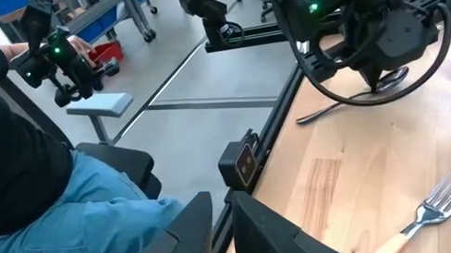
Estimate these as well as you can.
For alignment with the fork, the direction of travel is right.
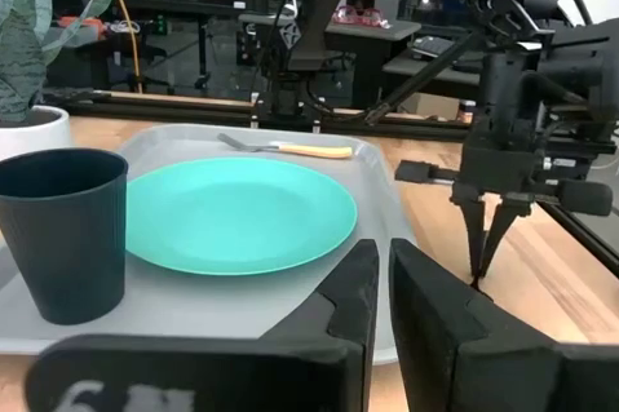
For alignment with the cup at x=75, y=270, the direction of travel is left.
